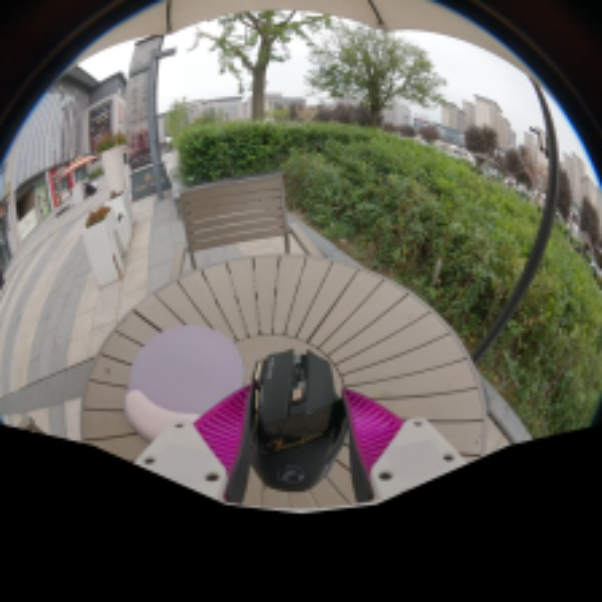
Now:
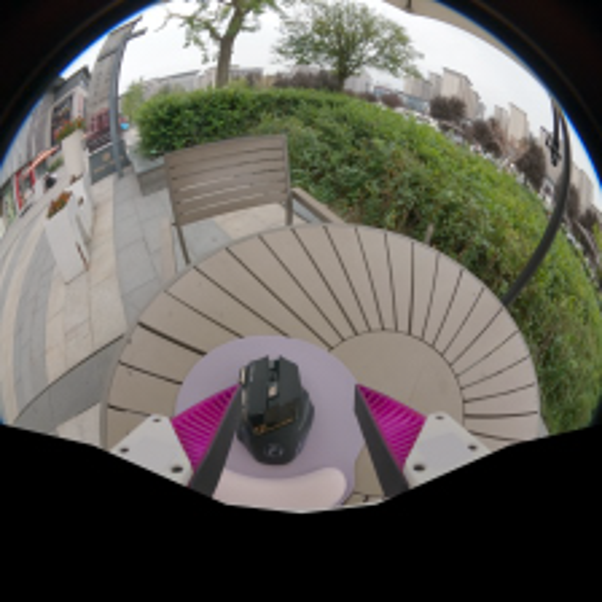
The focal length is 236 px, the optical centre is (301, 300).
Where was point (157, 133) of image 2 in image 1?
[194, 162]
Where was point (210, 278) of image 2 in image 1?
[185, 289]
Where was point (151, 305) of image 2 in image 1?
[145, 301]
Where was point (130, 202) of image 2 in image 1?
[167, 225]
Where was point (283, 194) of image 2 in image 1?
[281, 229]
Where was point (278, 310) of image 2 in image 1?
[216, 313]
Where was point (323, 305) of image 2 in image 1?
[248, 312]
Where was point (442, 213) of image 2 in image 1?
[450, 246]
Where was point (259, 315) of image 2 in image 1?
[203, 315]
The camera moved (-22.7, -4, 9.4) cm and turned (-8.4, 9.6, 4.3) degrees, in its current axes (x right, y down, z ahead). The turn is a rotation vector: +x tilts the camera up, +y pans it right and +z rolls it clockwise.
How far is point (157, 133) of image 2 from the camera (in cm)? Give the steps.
Same point in image 1: (194, 162)
Lens distortion: too large to triangulate
Depth by eye ~ 194.3 cm
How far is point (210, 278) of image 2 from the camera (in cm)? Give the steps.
Same point in image 1: (185, 289)
Lens distortion: too large to triangulate
Depth by eye ~ 38.4 cm
